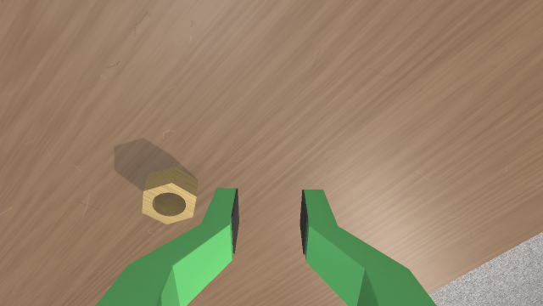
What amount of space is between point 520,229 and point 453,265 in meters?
0.08

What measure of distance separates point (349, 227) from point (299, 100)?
15.5cm

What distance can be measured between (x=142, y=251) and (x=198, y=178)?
0.339 ft

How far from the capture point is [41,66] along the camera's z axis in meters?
0.19

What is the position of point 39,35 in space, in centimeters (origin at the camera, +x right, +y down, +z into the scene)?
(-13.4, -6.8, 18.1)

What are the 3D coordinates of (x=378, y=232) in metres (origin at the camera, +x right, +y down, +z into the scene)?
(0.112, 0.083, 0.328)

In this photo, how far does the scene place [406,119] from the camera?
0.25 m

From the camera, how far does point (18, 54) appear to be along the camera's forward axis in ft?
0.61

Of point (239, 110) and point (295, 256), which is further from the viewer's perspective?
point (295, 256)

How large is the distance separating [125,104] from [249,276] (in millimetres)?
226

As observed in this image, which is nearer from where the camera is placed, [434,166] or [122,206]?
[122,206]

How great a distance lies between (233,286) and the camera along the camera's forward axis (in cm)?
34.9

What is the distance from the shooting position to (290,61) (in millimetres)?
209

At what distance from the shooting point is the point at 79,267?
298mm

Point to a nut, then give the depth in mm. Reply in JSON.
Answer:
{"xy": [167, 205], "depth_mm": 256}

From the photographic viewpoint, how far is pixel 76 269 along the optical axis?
300 mm

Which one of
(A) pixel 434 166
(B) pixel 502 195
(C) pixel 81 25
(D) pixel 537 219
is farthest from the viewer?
(D) pixel 537 219

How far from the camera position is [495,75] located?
0.24 m
